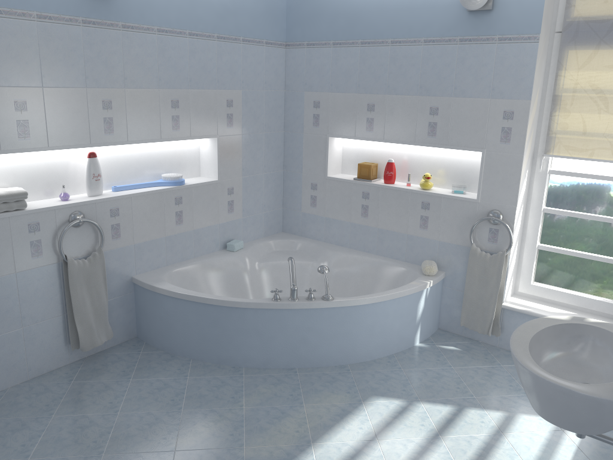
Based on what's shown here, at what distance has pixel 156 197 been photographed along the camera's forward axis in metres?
3.60

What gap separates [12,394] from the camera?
298 centimetres

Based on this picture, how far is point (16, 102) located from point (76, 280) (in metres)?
1.05

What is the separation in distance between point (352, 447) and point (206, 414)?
0.80 meters

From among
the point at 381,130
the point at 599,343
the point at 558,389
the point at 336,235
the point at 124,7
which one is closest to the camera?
the point at 558,389

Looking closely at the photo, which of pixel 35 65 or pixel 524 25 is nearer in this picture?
pixel 35 65

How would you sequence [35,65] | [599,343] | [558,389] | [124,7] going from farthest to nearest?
[124,7], [35,65], [599,343], [558,389]

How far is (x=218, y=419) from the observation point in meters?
2.81

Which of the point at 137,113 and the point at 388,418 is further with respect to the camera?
the point at 137,113

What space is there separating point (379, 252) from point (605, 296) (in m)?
1.55

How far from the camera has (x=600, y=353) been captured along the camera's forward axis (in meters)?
2.05

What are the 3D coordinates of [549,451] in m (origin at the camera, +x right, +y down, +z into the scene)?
(1.21, 1.10, 2.63)

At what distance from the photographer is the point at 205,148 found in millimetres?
4029

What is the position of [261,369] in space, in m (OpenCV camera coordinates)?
(-0.28, 0.87, 3.31)

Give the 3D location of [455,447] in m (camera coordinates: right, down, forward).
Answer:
(0.74, 1.08, 2.64)

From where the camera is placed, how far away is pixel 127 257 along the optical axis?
350cm

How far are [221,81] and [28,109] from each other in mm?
1408

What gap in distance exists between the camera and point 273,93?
4.31 m

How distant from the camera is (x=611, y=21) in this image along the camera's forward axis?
3061mm

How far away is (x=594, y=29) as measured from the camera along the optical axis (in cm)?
312

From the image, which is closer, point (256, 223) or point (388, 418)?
point (388, 418)

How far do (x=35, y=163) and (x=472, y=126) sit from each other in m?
2.73

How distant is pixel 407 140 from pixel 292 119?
1077mm
